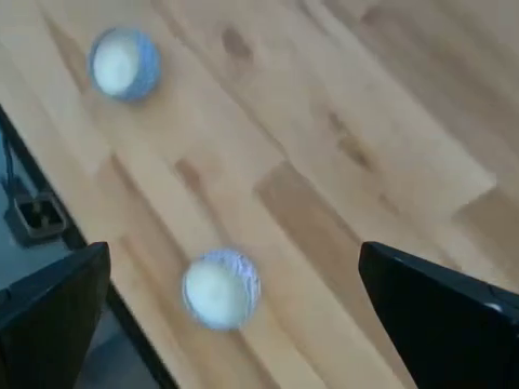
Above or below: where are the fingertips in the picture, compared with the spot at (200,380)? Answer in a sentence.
In the picture, the fingertips are above the spot at (200,380).
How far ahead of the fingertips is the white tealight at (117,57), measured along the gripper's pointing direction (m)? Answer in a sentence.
The along-axis distance from the fingertips to the white tealight at (117,57) works out to 0.234 metres.
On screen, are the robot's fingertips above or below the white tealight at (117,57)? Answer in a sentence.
The robot's fingertips appear below the white tealight at (117,57) in the picture.
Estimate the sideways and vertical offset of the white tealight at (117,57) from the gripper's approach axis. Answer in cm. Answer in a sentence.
The alignment correction needed for the white tealight at (117,57) in the end effector's frame is 9.2 centimetres to the left and 6.2 centimetres up.
